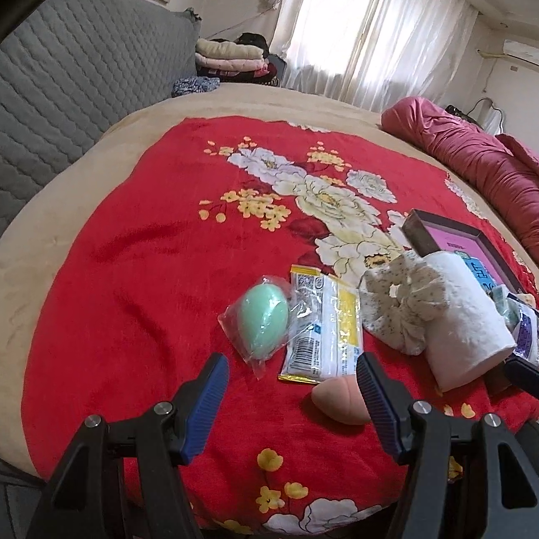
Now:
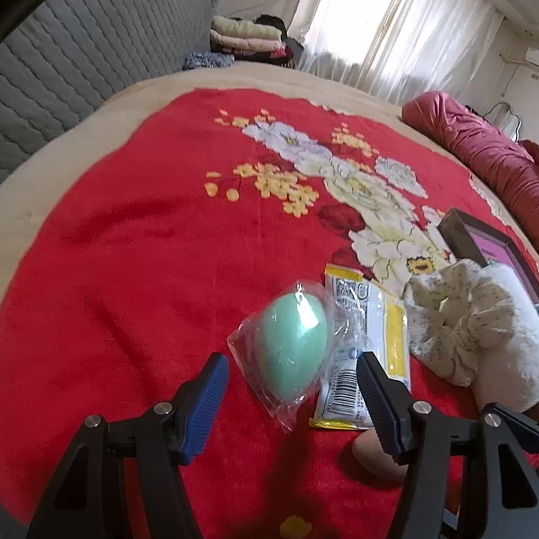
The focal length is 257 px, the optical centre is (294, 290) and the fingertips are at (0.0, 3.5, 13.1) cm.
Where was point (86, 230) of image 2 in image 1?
[108, 250]
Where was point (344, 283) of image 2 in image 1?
[304, 277]
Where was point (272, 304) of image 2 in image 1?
[247, 294]
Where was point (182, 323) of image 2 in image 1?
[186, 310]
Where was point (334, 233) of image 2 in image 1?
[302, 241]
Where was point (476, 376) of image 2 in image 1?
[426, 345]
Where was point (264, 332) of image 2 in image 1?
[242, 311]
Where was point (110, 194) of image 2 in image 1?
[123, 222]
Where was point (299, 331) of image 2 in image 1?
[265, 309]
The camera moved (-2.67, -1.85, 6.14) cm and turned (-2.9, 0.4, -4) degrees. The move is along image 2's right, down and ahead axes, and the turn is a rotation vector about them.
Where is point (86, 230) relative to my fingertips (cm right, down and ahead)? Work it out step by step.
Match in image 1: (108, 250)
Lens distortion: too large to triangulate
Depth by eye ≈ 15.4 cm
Right of the camera ≈ -17.0 cm
Down from the camera ≈ -4.9 cm
Offset = (right, down, depth) - fingertips = (-17.0, -4.9, 15.4) - (0.0, 3.5, 13.1) = (-17.0, -8.4, 2.3) cm
Would the fingertips close on that exact spot? no
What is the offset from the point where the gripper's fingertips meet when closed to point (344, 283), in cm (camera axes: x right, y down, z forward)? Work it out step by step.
Match in image 1: (304, 277)
Lens distortion: small
Without the rotation = (304, 277) rotated by (2.9, -0.4, 4) degrees = (304, 265)
Parallax in x = 304 - 344 = -40 px
Pixels from centre = 304 - 294 = 10 px
Depth = (focal length · move right - pixels from centre · move ahead) / parallax = (257 · (-2.67) - 10 · 6.14) / (-40) = (-686.19 - 61.4) / (-40) = -747.59 / (-40) = 18.7 cm
Right of the camera = (x - centre x) · depth / focal length = (344 - 294) · 18.7 / 257 = 3.6 cm
Down from the camera = (y - centre y) · depth / focal length = (283 - 290) · 18.7 / 257 = -0.5 cm
Offset = (right, down, depth) - fingertips = (3.6, -0.5, 18.7) - (0.0, 3.5, 13.1) = (3.6, -4.0, 5.6) cm
Would the fingertips close on that exact spot? no
